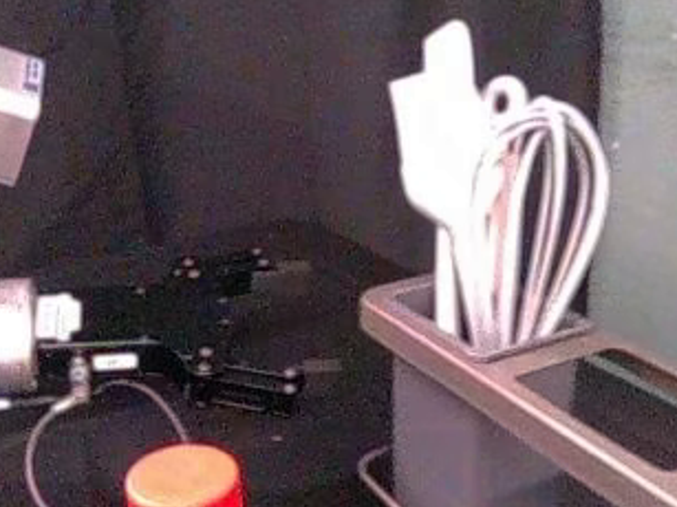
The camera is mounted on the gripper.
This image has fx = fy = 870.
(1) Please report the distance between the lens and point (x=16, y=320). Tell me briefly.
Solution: Seen from the camera, point (x=16, y=320) lies at a depth of 400 mm.
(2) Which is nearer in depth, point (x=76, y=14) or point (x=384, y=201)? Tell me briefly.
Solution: Of point (x=76, y=14) and point (x=384, y=201), the one in front from the camera's view is point (x=76, y=14).
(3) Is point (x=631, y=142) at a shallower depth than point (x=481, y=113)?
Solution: no
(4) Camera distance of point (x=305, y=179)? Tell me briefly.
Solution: Measured from the camera, point (x=305, y=179) is 942 mm away.
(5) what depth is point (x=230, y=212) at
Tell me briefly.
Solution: From the viewpoint of this photo, point (x=230, y=212) is 923 mm away.
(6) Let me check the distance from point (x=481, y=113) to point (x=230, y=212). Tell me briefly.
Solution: The distance separating point (x=481, y=113) and point (x=230, y=212) is roughly 630 mm.
